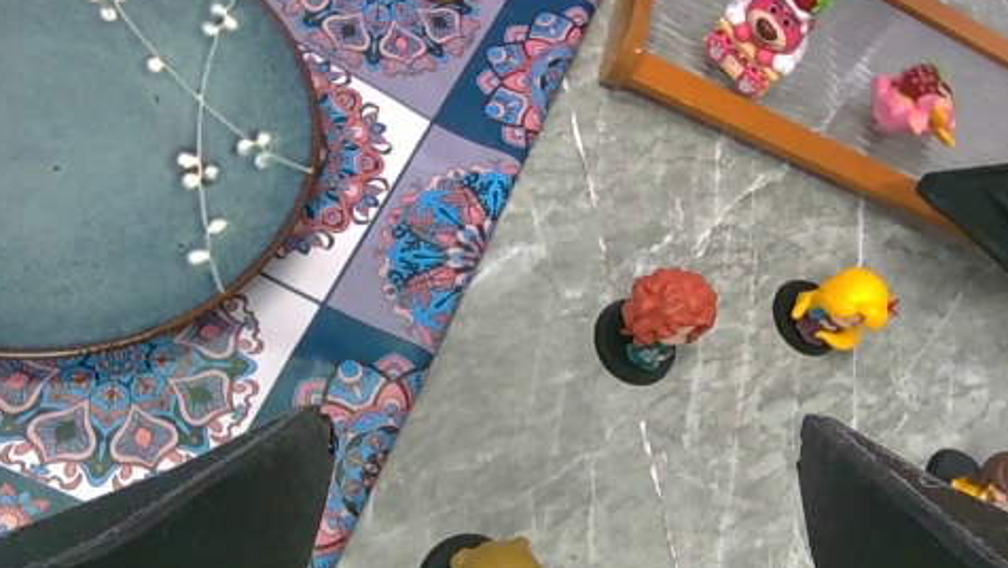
The pink toy at column 918, row 102 is roughly 5.0 centimeters across.
In this image, the depth of the dark teal plate at column 70, row 51 is roughly 35.8 centimeters.
